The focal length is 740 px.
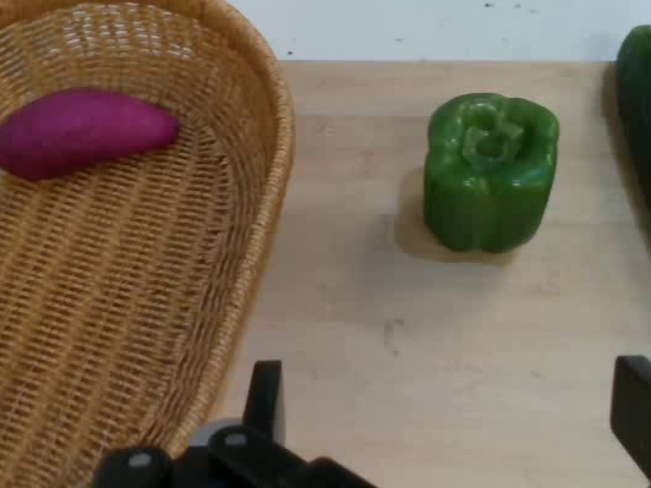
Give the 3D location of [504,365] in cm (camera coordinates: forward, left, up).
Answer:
(39.2, -9.4, -6.4)

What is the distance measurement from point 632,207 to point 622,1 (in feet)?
0.52

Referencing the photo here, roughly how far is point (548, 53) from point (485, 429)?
0.826 ft

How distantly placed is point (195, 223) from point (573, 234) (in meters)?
0.22

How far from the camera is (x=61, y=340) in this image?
0.42m

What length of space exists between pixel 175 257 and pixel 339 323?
106 mm

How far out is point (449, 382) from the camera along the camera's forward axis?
0.39m

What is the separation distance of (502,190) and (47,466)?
10.83 inches

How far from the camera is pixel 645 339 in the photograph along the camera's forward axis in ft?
1.28

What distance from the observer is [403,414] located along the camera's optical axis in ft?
1.26

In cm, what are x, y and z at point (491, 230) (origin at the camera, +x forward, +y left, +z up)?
(39.7, -8.8, 0.7)

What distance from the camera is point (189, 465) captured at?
0.13 m

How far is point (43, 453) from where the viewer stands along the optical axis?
1.285ft

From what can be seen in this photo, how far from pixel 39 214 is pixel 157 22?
0.463ft

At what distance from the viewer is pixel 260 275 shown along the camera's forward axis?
436 mm

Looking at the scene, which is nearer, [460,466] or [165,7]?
[460,466]

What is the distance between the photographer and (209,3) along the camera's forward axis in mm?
438

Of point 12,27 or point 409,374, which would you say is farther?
point 12,27

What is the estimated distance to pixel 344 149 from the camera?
1.527 feet

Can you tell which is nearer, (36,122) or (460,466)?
(460,466)

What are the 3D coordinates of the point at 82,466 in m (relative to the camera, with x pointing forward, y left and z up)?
(0.386, 0.127, -0.117)
